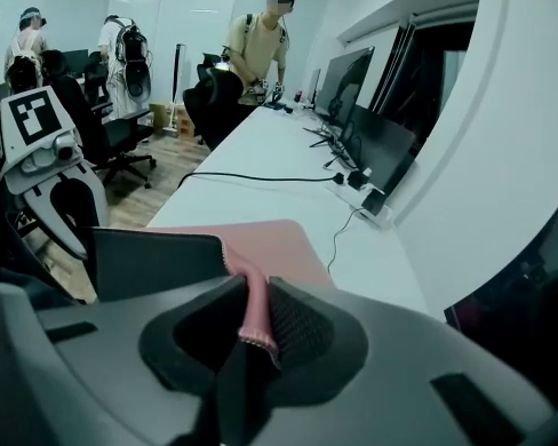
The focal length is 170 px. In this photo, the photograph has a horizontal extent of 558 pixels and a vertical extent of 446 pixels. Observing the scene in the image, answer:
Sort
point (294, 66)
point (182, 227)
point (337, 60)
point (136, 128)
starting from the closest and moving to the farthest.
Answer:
1. point (182, 227)
2. point (337, 60)
3. point (136, 128)
4. point (294, 66)

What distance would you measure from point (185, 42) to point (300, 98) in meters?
1.863

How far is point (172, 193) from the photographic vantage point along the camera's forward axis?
130.9 cm

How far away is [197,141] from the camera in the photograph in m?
2.036

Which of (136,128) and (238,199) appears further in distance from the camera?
(136,128)

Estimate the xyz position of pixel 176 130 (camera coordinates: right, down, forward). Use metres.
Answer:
(-1.448, -1.279, 1.962)

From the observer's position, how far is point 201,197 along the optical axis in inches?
14.01

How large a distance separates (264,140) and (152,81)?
2.708 metres

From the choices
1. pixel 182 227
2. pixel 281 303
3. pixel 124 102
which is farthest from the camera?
pixel 124 102

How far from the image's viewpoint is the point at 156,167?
1447 mm

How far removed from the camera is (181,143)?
1889mm

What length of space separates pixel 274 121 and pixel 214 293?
1053 mm

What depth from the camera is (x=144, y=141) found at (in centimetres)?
168.8

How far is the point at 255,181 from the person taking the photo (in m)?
0.456

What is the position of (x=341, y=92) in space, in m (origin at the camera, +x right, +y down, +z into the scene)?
(0.295, -0.568, 0.620)

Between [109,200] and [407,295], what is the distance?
1814 millimetres

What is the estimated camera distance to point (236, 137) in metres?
0.620

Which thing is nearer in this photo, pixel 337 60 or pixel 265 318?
pixel 265 318

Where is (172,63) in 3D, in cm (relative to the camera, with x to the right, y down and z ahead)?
(-149.5, -223.6, 152.8)

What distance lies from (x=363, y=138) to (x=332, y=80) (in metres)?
0.400

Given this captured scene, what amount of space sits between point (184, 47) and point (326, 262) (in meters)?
2.979

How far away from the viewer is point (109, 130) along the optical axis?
0.865m

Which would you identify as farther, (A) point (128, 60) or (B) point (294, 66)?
(B) point (294, 66)
